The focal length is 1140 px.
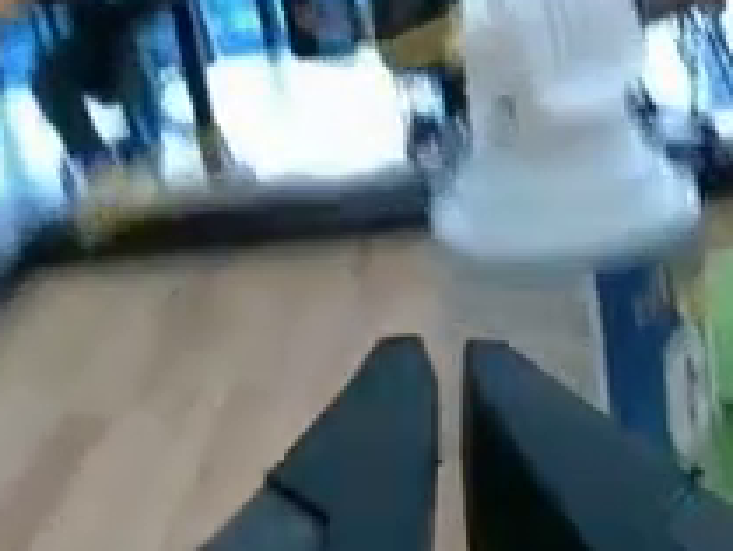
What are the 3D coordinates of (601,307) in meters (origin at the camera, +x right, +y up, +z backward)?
(0.055, -0.007, -0.268)

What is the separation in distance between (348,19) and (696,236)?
34.8 centimetres

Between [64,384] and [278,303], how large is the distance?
128 mm

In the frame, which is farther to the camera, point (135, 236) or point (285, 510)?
point (135, 236)

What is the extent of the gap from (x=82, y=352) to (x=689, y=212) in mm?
441

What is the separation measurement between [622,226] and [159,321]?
0.442m

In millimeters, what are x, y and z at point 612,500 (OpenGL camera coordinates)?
(16, -14, -73)

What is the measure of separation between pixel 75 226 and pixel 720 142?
0.442m

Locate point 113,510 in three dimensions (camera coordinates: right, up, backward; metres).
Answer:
(-0.106, -0.098, -0.480)

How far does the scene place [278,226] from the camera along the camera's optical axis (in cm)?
76.5

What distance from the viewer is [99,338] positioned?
25.93 inches

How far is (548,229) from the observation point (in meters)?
0.263

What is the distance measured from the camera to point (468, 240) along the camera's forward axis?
10.78 inches

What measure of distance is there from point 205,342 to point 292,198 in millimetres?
175

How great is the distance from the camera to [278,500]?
2.89 inches

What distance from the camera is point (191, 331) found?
64.0 cm

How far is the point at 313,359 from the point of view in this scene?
0.583m

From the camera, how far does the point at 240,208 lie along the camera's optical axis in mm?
770

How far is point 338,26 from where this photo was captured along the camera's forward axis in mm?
596
